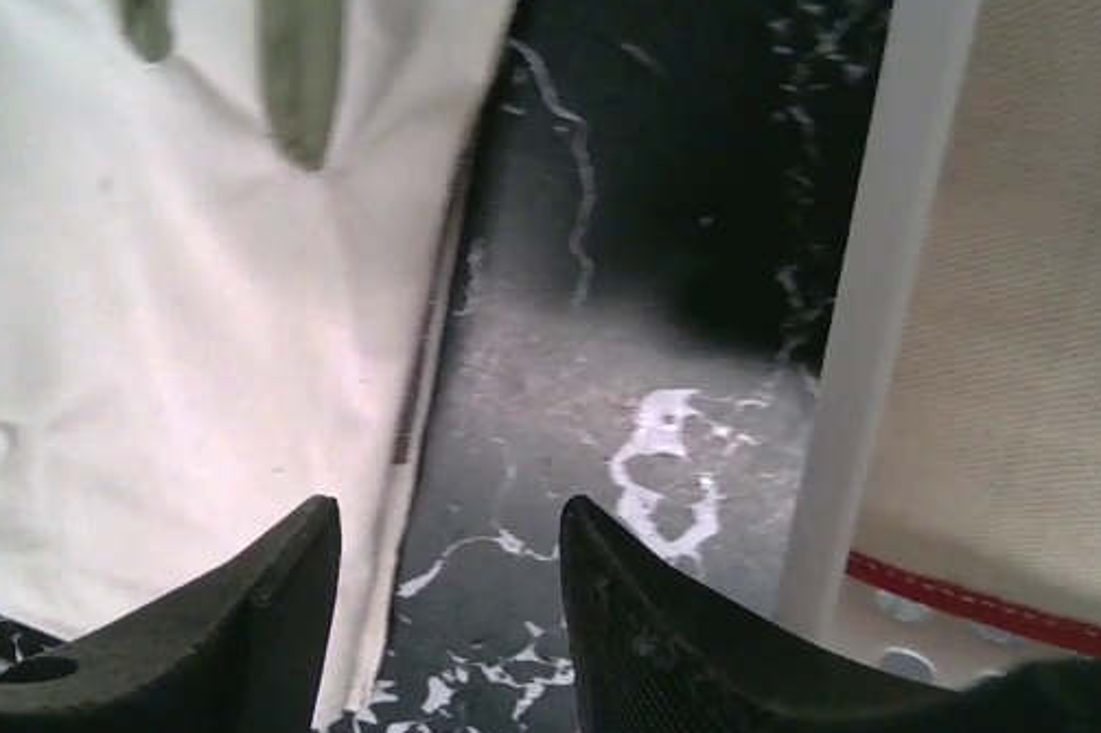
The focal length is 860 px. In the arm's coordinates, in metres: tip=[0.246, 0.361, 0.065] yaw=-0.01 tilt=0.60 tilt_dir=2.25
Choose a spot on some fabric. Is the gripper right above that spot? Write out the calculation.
Fabric: at (1016, 486)
Going straight down, the gripper lands at: (540, 411)
Offset right in the picture ≈ 0.093 m
Offset up in the picture ≈ 0.000 m
Picture right, in the arm's axes = (cos(yaw), sin(yaw)) = (cos(-0.01), sin(-0.01)) = (1.000, -0.010)
Picture up, in the arm's axes = (-sin(yaw), cos(yaw)) = (0.010, 1.000)
Move = offset right * picture right + offset up * picture up = 0.093 * (1.000, -0.010) + 0.000 * (0.010, 1.000) = (0.093, -0.001) m
New position = tip + move = (0.246, 0.361) + (0.093, -0.001) = (0.339, 0.360) m
Length of the move = sqrt(0.093^2 + (-0.001)^2) = 0.093 m
Lined up (within 0.02 m)? 0.093 >= 0.02, so no
